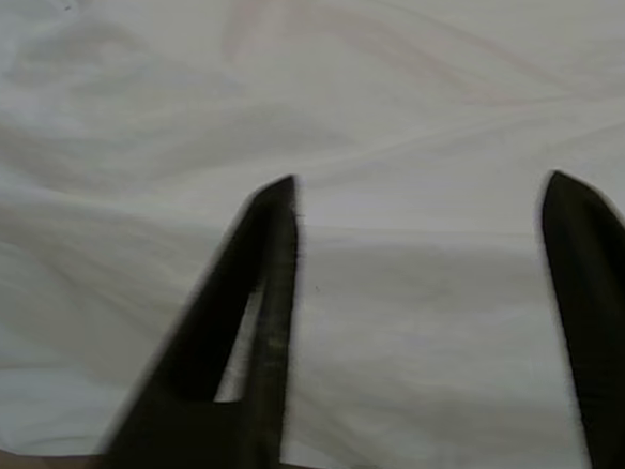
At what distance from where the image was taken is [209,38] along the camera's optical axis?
0.38 metres

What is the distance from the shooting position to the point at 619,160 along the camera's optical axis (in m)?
0.33

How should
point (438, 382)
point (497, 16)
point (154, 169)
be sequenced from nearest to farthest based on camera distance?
point (438, 382)
point (154, 169)
point (497, 16)

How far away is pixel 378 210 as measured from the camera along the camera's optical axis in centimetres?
34.3

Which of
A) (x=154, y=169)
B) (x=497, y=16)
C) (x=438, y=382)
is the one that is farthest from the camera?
(x=497, y=16)

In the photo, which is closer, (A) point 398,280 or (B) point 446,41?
(A) point 398,280

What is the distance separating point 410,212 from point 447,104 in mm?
79

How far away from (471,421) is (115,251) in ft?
0.67

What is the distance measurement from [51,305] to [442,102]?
30.9cm

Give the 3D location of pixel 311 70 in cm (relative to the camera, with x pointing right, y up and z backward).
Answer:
(0.0, 9.1, -38.5)

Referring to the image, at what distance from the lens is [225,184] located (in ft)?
1.21

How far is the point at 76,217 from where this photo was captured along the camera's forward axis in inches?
15.23

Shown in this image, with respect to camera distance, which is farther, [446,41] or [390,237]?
[446,41]

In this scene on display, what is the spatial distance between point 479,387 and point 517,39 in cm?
23.1

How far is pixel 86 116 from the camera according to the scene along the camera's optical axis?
0.38 meters

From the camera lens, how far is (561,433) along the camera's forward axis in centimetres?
31.4

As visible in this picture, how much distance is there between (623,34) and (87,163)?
12.87 inches

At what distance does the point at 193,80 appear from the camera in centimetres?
37.2

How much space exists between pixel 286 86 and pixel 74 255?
0.15 m

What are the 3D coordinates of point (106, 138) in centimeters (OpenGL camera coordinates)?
(-10.9, 5.1, -37.9)

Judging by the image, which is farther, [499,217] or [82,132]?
[82,132]

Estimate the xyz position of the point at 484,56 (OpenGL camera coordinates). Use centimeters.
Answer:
(10.4, 10.8, -41.4)

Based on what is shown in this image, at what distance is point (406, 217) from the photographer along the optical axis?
337mm
